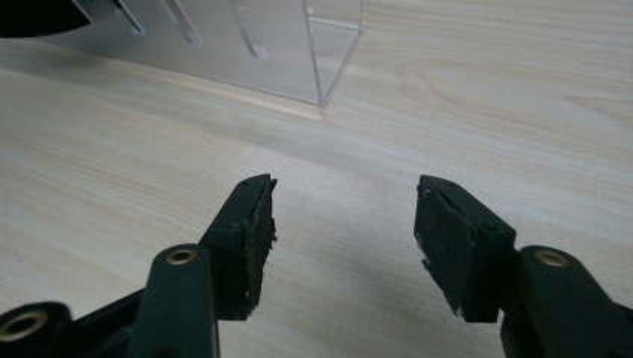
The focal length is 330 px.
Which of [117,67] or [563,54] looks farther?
[117,67]

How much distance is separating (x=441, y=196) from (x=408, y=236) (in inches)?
2.07

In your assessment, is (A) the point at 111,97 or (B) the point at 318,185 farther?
(A) the point at 111,97

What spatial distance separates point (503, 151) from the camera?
14.8cm

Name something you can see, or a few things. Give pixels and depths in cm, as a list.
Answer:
- stand (247, 45): 15.3 cm

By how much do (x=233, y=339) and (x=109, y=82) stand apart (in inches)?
7.02

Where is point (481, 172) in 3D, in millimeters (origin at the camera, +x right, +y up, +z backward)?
(74, 3, -144)

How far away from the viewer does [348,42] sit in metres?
0.19

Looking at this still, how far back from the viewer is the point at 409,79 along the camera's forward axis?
174 mm

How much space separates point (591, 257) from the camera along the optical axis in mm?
122

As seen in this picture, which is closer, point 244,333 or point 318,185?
point 244,333

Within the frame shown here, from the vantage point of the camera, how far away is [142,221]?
154 millimetres

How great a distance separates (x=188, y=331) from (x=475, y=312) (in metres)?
0.06

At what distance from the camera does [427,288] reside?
12.4cm

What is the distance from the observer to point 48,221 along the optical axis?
6.34 inches

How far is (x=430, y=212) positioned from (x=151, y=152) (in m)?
0.15

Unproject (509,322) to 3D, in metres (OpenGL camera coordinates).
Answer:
(0.040, -0.030, -0.067)

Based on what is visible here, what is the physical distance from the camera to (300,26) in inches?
5.14
